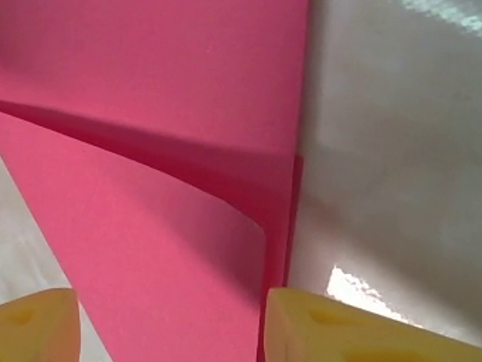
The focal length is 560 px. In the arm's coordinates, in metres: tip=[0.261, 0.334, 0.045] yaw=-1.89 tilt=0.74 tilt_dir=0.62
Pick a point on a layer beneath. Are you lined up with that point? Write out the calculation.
Layer beneath: pixel (253, 182)
Spot straight below the gripper: (266, 261)
Error right in the picture: about -0.004 m
Error up in the picture: about 0.018 m
Picture right, in the arm's axes = (cos(yaw), sin(yaw)) = (cos(-1.89), sin(-1.89)) = (-0.314, -0.949)
Picture up, in the arm's axes = (-sin(yaw), cos(yaw)) = (0.949, -0.314)
Move = error right * picture right + error up * picture up = -0.004 * (-0.314, -0.949) + 0.018 * (0.949, -0.314) = (0.018, -0.002) m
New position = tip + move = (0.261, 0.334) + (0.018, -0.002) = (0.279, 0.332) m
Distance to move = sqrt(0.018^2 + (-0.002)^2) = 0.018 m
Lined up (within 0.02 m)? 0.018 < 0.02, so yes
